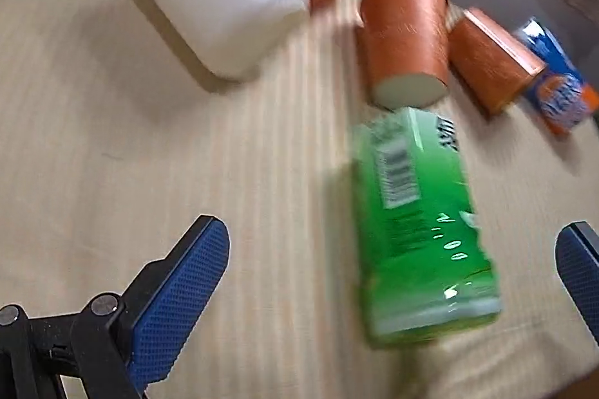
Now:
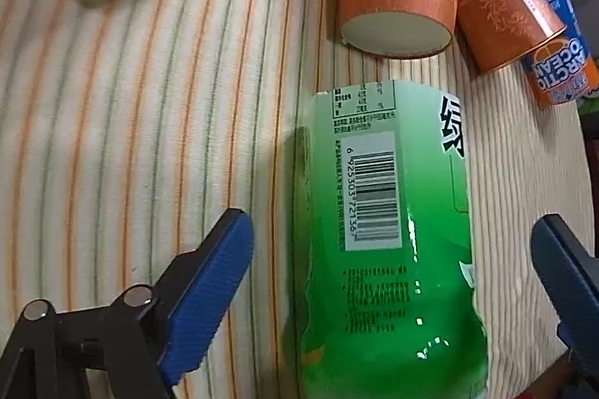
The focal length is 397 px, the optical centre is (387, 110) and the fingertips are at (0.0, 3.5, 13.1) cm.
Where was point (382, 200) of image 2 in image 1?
[404, 175]
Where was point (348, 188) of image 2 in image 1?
[382, 173]
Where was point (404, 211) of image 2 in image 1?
[419, 180]
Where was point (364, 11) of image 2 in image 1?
[384, 79]
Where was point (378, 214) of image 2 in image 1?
[403, 183]
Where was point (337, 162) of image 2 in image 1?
[375, 161]
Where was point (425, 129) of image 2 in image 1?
[426, 135]
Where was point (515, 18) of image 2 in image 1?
[502, 66]
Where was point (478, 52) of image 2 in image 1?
[486, 101]
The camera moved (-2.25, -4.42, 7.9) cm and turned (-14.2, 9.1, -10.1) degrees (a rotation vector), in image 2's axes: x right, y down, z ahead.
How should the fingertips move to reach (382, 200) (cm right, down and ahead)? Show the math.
In image 1: (404, 175)
Lens distortion: small
Corrected for the turn = (404, 175) rotated by (14.2, -9.1, 10.1) degrees = (338, 73)
Shift in y = 73 - 200 = -127 px
Pixels from centre = 73 - 110 = -37 px
Depth = (focal length · move down - pixels from centre · move ahead) / shift = (397 · (-4.42) - (-37) · 7.9) / (-127) = (-1754.74 - (-292.3)) / (-127) = -1462.44 / (-127) = 11.5 cm
Right of the camera = (x - centre x) · depth / focal length = (382 - 387) · 11.5 / 397 = -0.1 cm
Down from the camera = (y - centre y) · depth / focal length = (200 - 110) · 11.5 / 397 = 2.6 cm
Offset = (right, down, depth) - fingertips = (-0.1, 2.6, 11.5) - (0.0, 3.5, 13.1) = (-0.1, -0.9, -1.6) cm
Between the fingers? maybe
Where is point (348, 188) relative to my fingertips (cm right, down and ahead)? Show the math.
In image 1: (382, 173)
Lens distortion: small
Corrected for the turn = (382, 173) rotated by (14.2, -9.1, 10.1) degrees = (316, 67)
Shift in y = 67 - 188 = -121 px
Pixels from centre = 67 - 110 = -43 px
Depth = (focal length · move down - pixels from centre · move ahead) / shift = (397 · (-4.42) - (-43) · 7.9) / (-121) = (-1754.74 - (-339.7)) / (-121) = -1415.04 / (-121) = 11.7 cm
Right of the camera = (x - centre x) · depth / focal length = (348 - 387) · 11.7 / 397 = -1.1 cm
Down from the camera = (y - centre y) · depth / focal length = (188 - 110) · 11.7 / 397 = 2.3 cm
Offset = (right, down, depth) - fingertips = (-1.1, 2.3, 11.7) - (0.0, 3.5, 13.1) = (-1.1, -1.2, -1.4) cm
Between the fingers? maybe
